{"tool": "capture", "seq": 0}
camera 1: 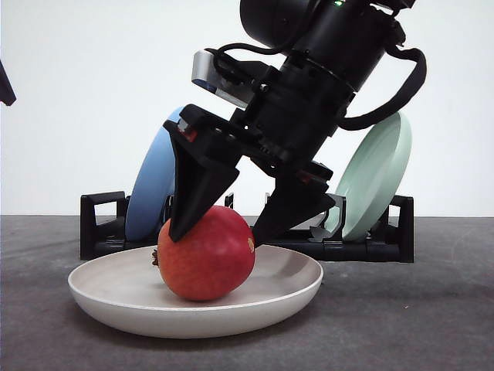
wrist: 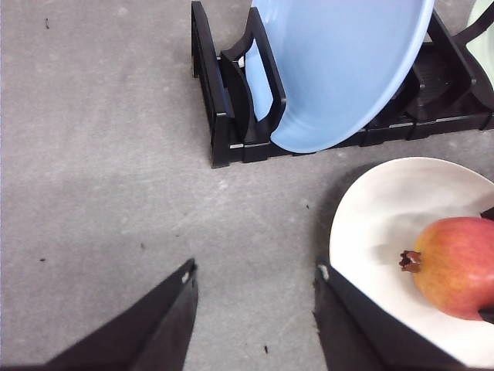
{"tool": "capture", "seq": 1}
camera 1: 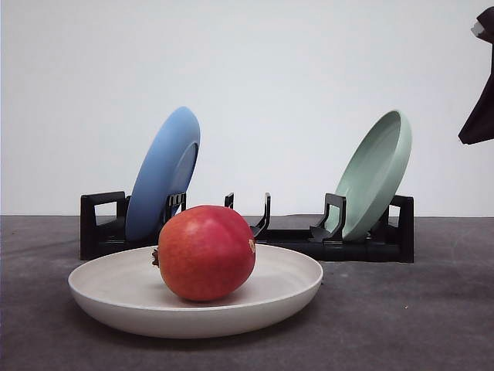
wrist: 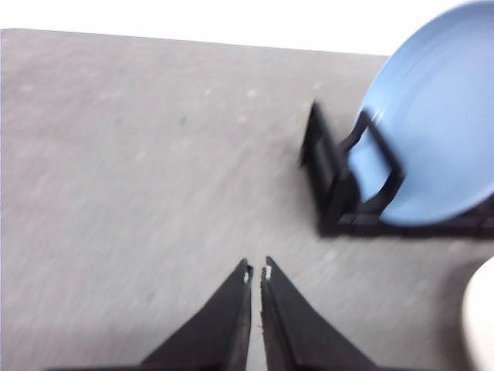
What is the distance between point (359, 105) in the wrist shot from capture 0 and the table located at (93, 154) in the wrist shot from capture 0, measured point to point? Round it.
That's roughly 23 centimeters.
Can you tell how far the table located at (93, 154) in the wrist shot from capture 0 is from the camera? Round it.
It's roughly 31 centimeters from the lens.
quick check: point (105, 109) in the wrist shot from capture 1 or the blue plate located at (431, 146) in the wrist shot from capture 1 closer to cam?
The blue plate located at (431, 146) in the wrist shot from capture 1 is the nearer one.
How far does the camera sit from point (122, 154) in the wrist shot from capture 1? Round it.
Its depth is about 39 centimeters.
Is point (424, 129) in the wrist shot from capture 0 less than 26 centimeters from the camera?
No
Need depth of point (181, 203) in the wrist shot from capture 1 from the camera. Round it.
34 centimeters or so.
